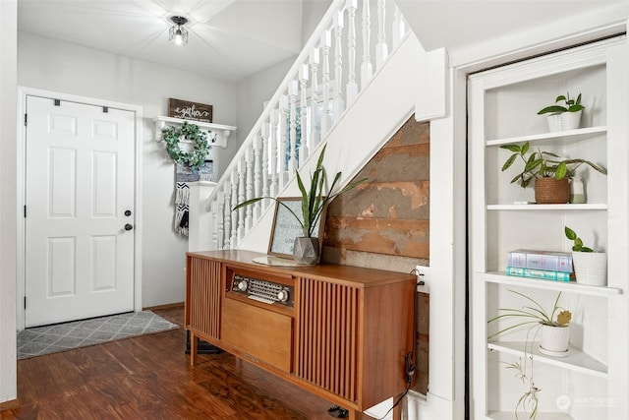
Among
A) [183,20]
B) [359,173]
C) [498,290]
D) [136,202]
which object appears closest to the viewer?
[498,290]

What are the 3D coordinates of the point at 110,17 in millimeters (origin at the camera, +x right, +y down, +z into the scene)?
(-1634, -1543, 3318)

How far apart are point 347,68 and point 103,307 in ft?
10.6

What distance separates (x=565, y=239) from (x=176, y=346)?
2.75 m

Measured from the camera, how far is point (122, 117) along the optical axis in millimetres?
4152

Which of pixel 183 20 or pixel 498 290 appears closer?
pixel 498 290

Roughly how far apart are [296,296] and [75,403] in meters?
1.39

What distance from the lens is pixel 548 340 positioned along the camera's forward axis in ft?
5.46

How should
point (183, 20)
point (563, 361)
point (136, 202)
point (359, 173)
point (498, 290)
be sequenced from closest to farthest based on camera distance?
point (563, 361) → point (498, 290) → point (359, 173) → point (183, 20) → point (136, 202)

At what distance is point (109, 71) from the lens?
4.07m

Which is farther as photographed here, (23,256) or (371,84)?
(23,256)

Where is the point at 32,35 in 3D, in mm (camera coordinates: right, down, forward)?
(-2484, -1535, 3654)

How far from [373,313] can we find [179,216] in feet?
10.6

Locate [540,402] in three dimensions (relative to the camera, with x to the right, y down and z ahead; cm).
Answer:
(98, 84, 180)

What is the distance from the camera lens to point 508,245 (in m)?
1.87

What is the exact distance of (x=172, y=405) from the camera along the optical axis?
224 cm

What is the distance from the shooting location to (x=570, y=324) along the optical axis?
68.5 inches

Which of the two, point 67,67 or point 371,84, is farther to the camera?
point 67,67

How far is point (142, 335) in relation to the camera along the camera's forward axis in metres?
3.48

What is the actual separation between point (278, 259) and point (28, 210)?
8.39 ft

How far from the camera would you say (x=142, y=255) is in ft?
14.1

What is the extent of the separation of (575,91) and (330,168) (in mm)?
1230

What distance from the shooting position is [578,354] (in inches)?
65.2
